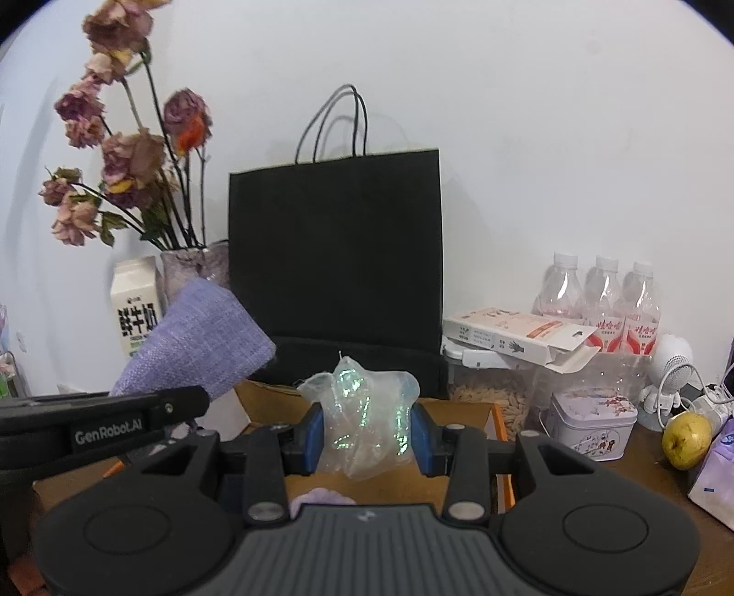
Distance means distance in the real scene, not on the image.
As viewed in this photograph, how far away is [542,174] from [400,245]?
0.23m

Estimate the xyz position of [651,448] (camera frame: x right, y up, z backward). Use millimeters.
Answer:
(370, -154, -311)

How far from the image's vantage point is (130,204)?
1.004 ft

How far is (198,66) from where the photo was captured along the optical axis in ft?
1.32

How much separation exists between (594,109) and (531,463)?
0.48m

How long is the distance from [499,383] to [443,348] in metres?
0.07

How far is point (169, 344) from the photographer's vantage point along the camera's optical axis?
172 mm

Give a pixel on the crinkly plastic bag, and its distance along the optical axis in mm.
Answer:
(365,424), 133 mm

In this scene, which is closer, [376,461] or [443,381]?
[376,461]

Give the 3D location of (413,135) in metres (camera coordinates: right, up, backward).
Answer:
(0.058, 0.253, -0.385)

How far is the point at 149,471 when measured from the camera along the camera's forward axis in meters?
0.07

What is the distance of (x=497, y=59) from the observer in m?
0.32

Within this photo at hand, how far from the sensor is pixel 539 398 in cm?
39.3

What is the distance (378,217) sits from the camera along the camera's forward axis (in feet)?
1.05

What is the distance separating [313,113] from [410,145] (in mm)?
147

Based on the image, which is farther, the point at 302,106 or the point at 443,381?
the point at 302,106

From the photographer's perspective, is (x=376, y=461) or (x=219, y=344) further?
(x=219, y=344)

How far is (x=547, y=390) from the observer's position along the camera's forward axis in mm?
386
